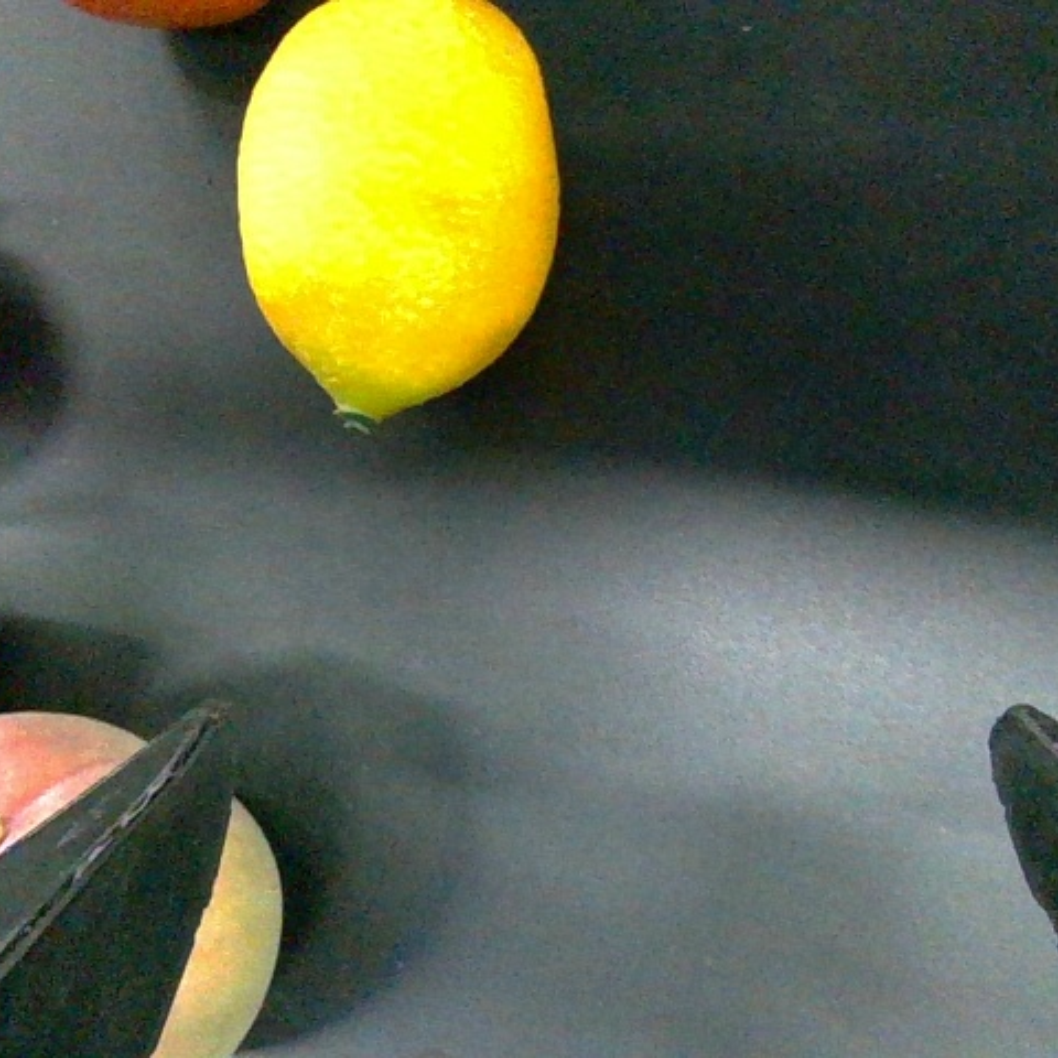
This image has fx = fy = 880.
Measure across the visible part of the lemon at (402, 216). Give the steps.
Real size ≈ 6.3 cm
Opposite edges: (236, 216), (558, 216)
Size in pixels = 558 - 236 = 322 px
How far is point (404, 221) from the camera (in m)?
0.156
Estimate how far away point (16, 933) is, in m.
0.065
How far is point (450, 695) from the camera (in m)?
0.204
